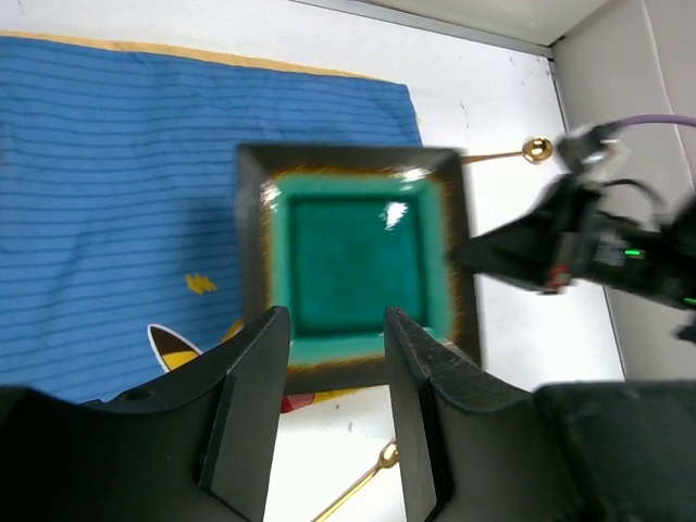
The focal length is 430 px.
Estimate the left/right move needed to align the gripper with the cloth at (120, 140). Round it. Answer: 20 cm to the left
how far in front of the tool tip is the cloth, along the approach
Round it. Answer: roughly 25 cm
